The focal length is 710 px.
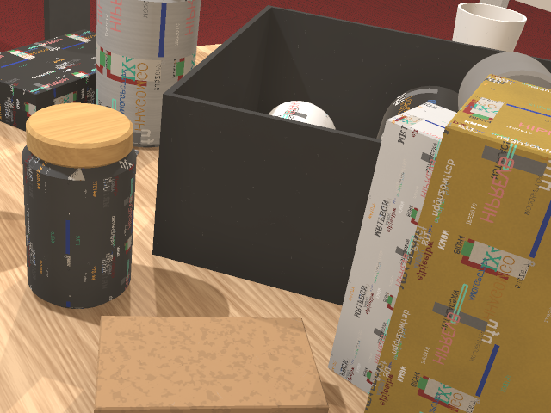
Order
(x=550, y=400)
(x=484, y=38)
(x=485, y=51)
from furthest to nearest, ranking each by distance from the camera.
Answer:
(x=484, y=38), (x=485, y=51), (x=550, y=400)

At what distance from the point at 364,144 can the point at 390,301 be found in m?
0.10

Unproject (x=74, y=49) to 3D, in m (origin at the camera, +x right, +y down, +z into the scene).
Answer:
(-0.206, -0.161, 0.715)

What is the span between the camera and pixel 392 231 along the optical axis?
0.36 m

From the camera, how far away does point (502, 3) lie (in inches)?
101.80

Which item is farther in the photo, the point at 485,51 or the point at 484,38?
the point at 484,38

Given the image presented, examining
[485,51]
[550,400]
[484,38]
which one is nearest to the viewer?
[550,400]

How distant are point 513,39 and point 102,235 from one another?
1.801 ft

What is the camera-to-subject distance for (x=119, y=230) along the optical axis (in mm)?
412

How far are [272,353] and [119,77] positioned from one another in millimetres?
329

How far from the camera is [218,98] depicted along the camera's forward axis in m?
0.55

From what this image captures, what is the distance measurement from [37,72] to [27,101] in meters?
0.05

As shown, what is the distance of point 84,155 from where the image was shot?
0.38 m

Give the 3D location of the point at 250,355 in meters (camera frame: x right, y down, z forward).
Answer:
(-0.012, 0.076, 0.357)

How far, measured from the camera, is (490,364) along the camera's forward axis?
0.848ft

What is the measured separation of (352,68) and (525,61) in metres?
0.20

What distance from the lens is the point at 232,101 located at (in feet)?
1.94

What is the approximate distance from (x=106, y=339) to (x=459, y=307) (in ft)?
0.59

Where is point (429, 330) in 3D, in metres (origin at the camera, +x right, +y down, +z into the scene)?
(0.057, 0.046, 0.264)

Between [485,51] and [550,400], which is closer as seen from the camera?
[550,400]

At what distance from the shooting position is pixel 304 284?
1.549 feet

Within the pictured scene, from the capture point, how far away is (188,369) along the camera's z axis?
342 millimetres
